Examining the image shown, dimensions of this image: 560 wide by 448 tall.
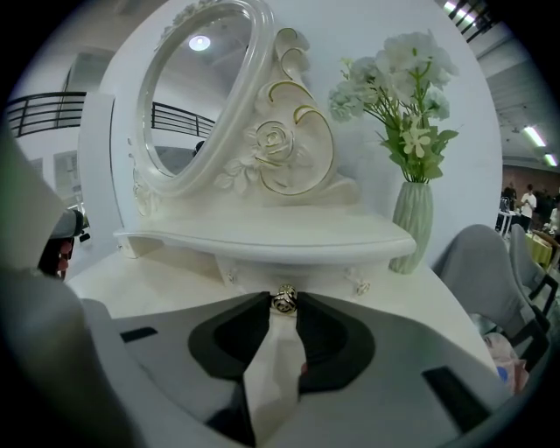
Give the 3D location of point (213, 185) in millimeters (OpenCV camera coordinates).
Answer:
(-137, -81, 241)

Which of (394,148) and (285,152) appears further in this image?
(285,152)

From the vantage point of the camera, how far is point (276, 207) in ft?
0.699

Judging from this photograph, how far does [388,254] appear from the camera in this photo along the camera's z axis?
0.071 meters

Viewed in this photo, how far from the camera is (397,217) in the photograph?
0.143 m

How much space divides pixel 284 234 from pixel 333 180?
5.09 inches

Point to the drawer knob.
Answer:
(284,299)

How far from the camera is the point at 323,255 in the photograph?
0.077 meters

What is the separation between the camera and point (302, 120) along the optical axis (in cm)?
15.8

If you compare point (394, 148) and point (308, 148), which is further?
point (308, 148)

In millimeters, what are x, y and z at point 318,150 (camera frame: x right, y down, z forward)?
(52, -105, 168)

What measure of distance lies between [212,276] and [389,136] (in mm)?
314

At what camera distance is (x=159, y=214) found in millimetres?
330

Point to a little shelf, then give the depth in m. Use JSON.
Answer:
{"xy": [262, 235], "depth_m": 0.101}

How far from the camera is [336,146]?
160 millimetres

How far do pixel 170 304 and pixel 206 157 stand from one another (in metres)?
0.264

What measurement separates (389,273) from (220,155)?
0.333 meters

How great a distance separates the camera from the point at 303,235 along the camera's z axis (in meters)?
0.094

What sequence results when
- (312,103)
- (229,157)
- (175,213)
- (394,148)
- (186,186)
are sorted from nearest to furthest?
(394,148) → (312,103) → (229,157) → (186,186) → (175,213)
